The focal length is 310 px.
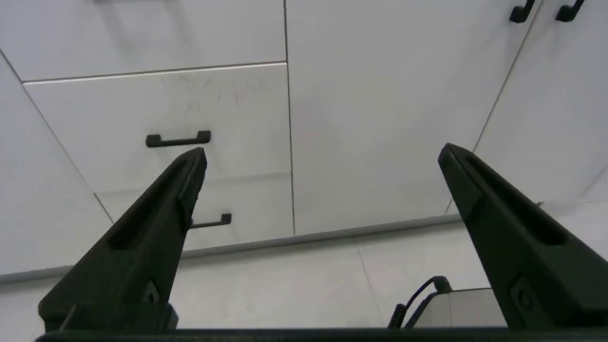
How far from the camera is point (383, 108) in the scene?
21.67 inches

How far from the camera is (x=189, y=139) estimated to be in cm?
50.8

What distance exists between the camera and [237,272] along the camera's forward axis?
0.80 metres

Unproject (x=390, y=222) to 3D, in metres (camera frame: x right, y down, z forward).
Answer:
(0.246, 0.130, 0.856)

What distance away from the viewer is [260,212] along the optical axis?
67.7cm

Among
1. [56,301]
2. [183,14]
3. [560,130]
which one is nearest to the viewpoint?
[56,301]

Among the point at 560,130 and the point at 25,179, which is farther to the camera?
the point at 560,130

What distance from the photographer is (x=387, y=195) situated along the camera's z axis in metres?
0.71

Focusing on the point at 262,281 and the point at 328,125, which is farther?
the point at 262,281

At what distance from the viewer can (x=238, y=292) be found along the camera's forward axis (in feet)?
2.49

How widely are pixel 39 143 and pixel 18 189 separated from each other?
0.393ft

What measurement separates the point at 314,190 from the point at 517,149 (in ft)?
1.50

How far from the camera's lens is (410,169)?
663 mm

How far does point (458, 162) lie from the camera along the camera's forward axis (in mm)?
118

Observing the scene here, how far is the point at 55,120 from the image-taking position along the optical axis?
0.47 meters

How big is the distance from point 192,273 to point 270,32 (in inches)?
24.29

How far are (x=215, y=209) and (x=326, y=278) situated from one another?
0.34 m

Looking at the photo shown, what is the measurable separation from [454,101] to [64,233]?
808 millimetres

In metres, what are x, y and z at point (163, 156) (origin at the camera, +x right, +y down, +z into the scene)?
(-0.240, -0.033, 0.546)

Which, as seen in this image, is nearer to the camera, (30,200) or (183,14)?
(183,14)

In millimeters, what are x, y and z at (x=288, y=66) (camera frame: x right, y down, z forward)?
(-20, -164, 474)

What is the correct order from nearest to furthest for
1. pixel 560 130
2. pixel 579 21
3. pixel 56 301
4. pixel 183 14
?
pixel 56 301, pixel 183 14, pixel 579 21, pixel 560 130

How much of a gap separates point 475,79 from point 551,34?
0.426 feet
